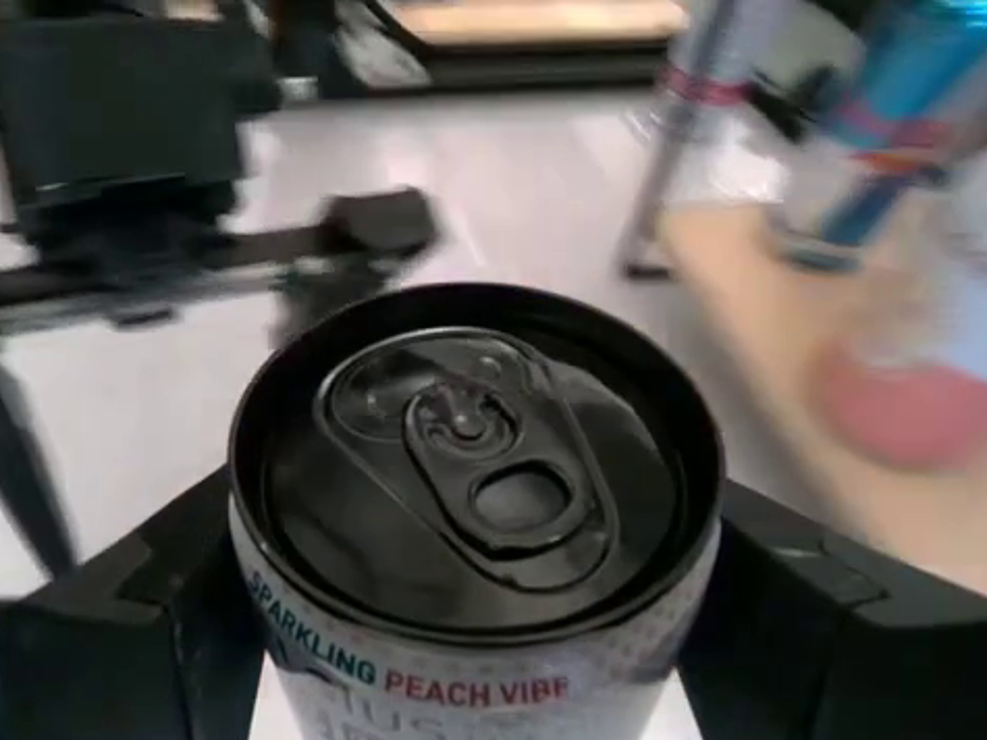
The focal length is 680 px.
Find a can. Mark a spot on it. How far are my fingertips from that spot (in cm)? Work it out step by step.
Where the fingertips would meet: pixel (464, 490), depth ≈ 10.9 cm
Can: pixel (944, 44), depth ≈ 26.3 cm
Ahead = object depth - fingertip depth = 26.3 - 10.9 = 15.4 cm
Right of the fingertips ≈ 20.3 cm
Down from the fingertips ≈ -14.8 cm
Distance = √(ahead² + right² + down²) = √(15.4² + 20.3² + (-14.8)²) = 29.5 cm
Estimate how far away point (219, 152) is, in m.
0.15
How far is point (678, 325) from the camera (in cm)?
38.2
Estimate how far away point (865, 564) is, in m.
0.07
